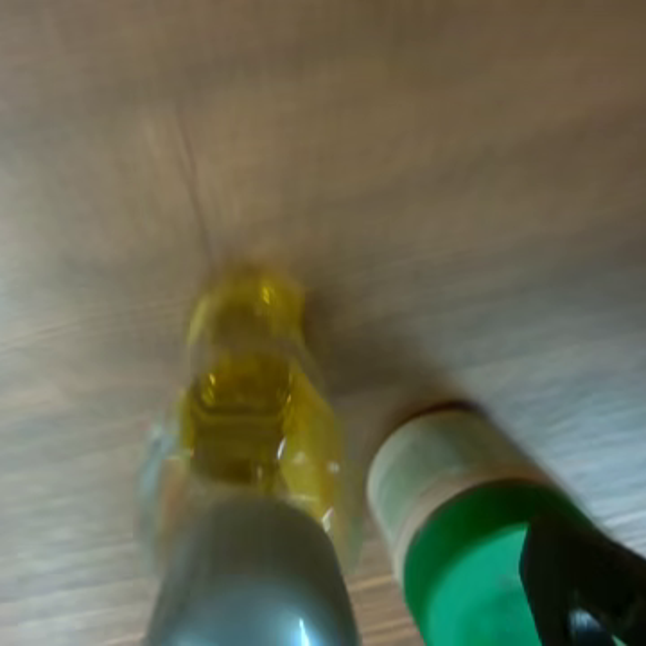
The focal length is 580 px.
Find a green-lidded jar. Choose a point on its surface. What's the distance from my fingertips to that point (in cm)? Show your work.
Where the fingertips would meet: at (240, 535), depth ≈ 9.5 cm
Green-lidded jar: at (460, 490), depth ≈ 18.4 cm
Forward = object depth - fingertip depth = 18.4 - 9.5 = 8.9 cm
Right of the fingertips ≈ 7.0 cm
Down from the fingertips ≈ 1.9 cm
Total distance = √(forward² + right² + down²) = √(8.9² + 7.0² + 1.9²) = 11.5 cm
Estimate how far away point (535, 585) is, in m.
0.090
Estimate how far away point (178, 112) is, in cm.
21.1
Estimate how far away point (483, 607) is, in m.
0.168
